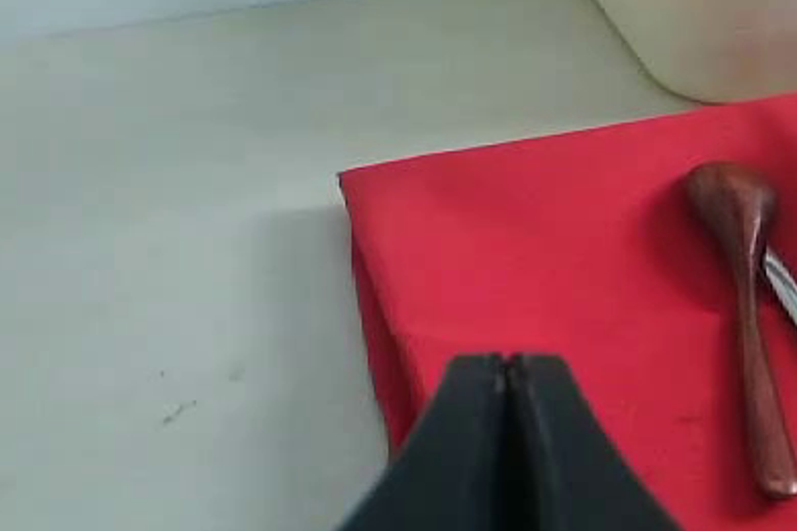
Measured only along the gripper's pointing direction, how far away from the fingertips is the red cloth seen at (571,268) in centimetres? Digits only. 27.3
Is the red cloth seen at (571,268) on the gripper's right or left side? right
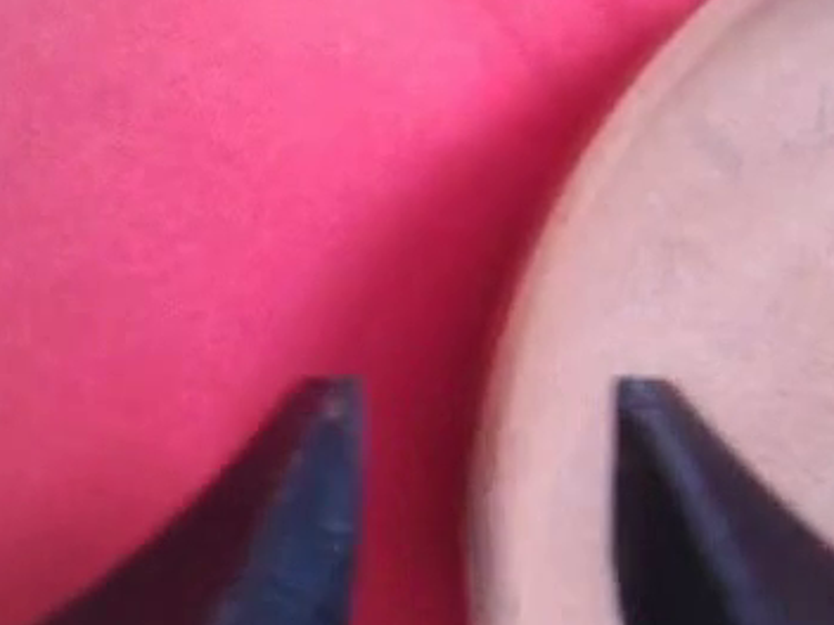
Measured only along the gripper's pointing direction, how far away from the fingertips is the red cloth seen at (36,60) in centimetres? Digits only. 1.2
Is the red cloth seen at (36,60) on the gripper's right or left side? left
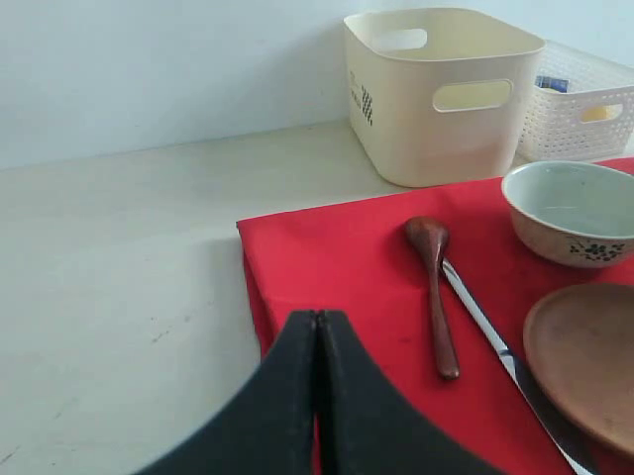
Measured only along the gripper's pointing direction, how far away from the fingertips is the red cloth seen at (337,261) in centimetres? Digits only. 28.0
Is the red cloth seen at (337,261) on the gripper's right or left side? right
